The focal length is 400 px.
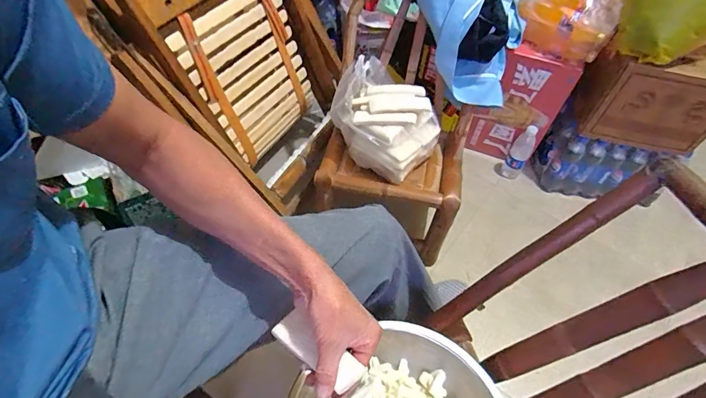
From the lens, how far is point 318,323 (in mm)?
429

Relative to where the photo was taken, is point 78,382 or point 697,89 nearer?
point 78,382

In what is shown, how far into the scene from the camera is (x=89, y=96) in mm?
328

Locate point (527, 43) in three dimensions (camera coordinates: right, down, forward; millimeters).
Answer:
(508, -454, 1153)

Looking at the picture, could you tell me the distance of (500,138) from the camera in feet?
4.38

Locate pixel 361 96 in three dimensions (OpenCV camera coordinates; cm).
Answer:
(2.1, -24.9, 96.6)

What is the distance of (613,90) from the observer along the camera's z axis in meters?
1.06

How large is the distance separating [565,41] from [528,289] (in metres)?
0.69

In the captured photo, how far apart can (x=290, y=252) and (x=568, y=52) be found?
1.06 m

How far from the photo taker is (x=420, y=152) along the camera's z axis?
975 mm

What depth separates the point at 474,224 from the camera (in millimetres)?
1256

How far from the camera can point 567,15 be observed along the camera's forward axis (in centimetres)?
104.1

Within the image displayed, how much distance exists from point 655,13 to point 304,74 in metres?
0.92

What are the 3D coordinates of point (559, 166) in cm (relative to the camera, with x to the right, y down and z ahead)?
(66.3, -10.5, 126.8)

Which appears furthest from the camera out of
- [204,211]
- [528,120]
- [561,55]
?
[528,120]

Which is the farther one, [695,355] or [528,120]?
[528,120]

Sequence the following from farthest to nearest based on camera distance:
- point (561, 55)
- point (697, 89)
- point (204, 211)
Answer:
point (561, 55) → point (697, 89) → point (204, 211)

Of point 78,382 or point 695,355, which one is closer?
point 78,382

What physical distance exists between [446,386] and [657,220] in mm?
1000

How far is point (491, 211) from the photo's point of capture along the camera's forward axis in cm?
129.1

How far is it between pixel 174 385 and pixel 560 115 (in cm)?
123.3

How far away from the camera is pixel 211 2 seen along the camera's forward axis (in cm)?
99.5

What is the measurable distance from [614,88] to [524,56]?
0.24m
